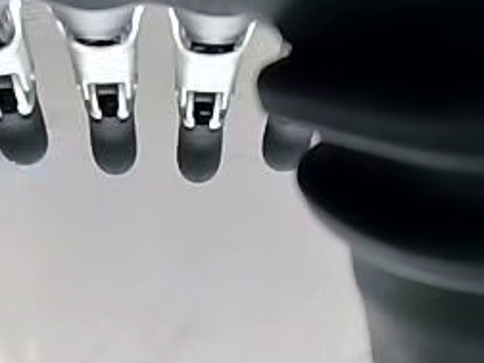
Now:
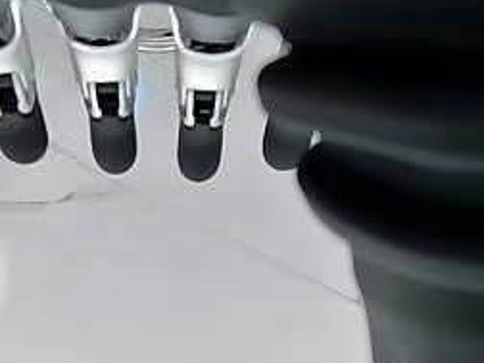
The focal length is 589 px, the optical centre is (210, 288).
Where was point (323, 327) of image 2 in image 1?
[257, 178]
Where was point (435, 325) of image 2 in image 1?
on the gripper
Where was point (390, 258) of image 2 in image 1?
on the gripper
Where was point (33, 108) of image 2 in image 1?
on the gripper
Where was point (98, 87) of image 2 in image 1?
on the gripper
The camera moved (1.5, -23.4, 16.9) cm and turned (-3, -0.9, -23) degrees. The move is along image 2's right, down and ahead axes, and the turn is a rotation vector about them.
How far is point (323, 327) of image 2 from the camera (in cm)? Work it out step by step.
Match in image 1: (257, 178)
Lens distortion: small
With the camera's turn undone = (257, 178) rotated by (3, 0.9, 23) degrees = (313, 176)
Parallax in y = 176 - 327 = -151 px
Pixels from centre = 176 - 288 = -112 px
Depth = (focal length · move down - pixels from centre · move ahead) / parallax = (589 · (-23.4) - (-112) · 16.9) / (-151) = (-13782.6 - (-1892.8)) / (-151) = -11889.8 / (-151) = 78.7 cm
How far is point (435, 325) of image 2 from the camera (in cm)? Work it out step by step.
Match in image 1: it moves with the camera, so can't triangulate
Depth by eye ≈ 6.6 cm
